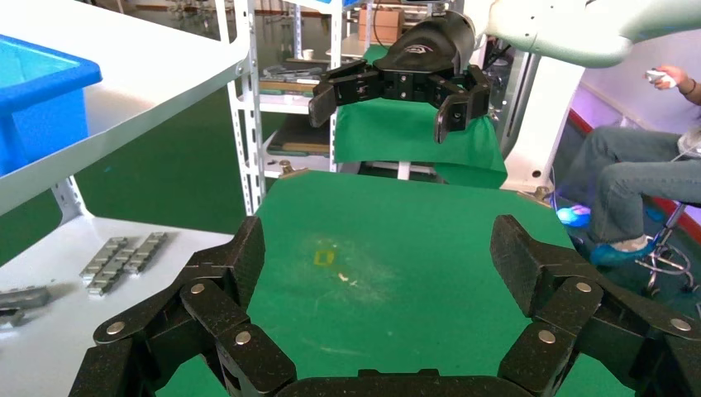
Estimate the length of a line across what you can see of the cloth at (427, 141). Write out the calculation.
Actual size ≈ 61.9 cm
Opposite edges: (337, 123), (501, 156)
Size in the image = sqrt((501 - 337)^2 + (156 - 123)^2) = 167 px
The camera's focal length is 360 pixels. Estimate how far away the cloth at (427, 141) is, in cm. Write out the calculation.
Distance from the camera = focal length * actual size / size in the image = 360 * 61.9 / 167 = 133.4 cm
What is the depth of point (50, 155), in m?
0.269
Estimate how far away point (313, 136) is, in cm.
198.6
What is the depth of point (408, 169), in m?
1.488
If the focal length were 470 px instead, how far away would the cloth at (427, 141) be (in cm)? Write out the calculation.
Distance from the camera = focal length * actual size / size in the image = 470 * 61.9 / 167 = 174.2 cm
